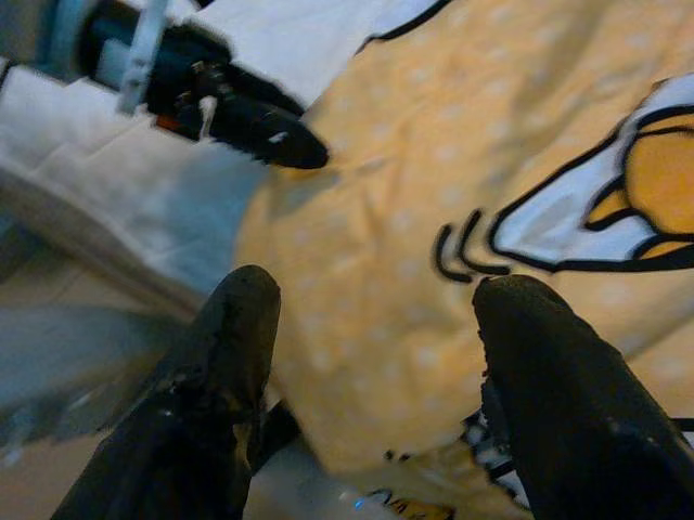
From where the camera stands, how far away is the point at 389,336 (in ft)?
0.814

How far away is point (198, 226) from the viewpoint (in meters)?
0.350

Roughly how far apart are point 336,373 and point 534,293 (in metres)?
0.204

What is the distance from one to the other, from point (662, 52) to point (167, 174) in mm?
354

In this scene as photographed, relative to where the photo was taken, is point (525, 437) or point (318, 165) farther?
point (318, 165)

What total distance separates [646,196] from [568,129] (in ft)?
0.181

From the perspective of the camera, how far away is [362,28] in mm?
346

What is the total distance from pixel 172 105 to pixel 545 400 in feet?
0.757

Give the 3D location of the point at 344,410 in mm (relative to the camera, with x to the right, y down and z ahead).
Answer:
(-1, 100, 286)

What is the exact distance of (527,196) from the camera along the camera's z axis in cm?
22.7

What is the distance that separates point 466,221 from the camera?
232 millimetres

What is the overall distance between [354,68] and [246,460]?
0.271 m

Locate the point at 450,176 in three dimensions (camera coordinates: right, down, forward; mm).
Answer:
(58, -45, 245)

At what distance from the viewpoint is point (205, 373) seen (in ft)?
0.212

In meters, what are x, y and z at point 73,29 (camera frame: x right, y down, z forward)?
(-0.134, -0.112, 0.215)

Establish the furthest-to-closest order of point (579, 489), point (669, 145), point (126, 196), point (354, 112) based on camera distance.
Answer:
1. point (126, 196)
2. point (354, 112)
3. point (669, 145)
4. point (579, 489)

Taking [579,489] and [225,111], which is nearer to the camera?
[579,489]

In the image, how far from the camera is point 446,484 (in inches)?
10.93

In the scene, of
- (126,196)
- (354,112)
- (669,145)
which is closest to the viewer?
(669,145)

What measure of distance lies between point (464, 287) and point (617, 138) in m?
0.112

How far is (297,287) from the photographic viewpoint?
0.280 metres

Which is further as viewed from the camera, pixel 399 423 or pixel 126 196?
pixel 126 196

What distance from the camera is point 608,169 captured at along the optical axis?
221 millimetres
